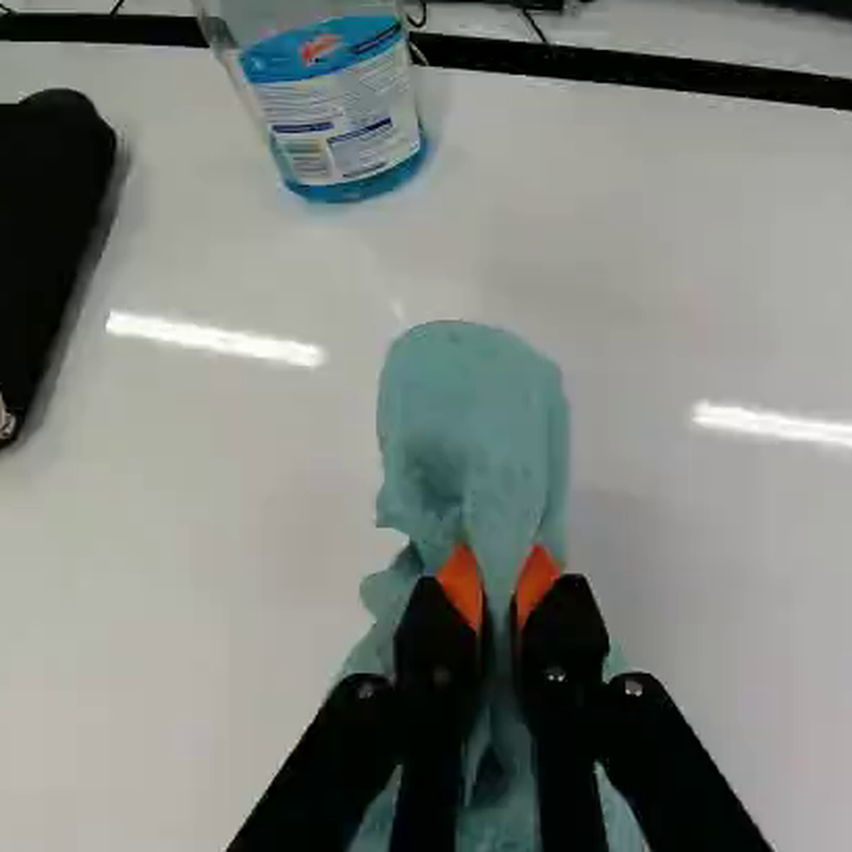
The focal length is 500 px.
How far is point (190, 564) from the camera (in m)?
0.298
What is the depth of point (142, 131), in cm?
38.6
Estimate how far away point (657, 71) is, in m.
0.393
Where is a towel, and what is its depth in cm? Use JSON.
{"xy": [474, 427], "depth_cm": 14.6}
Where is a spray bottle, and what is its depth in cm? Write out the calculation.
Location: (331, 82)
Endpoints: (236, 84), (411, 60)
Span in pixels = sqrt((411 - 236)**2 + (84 - 60)**2) = 177 px
Physical span ~ 10.2 cm
Depth = focal length * physical span / span in pixels = 500 * 10.2 / 177 = 28.8 cm
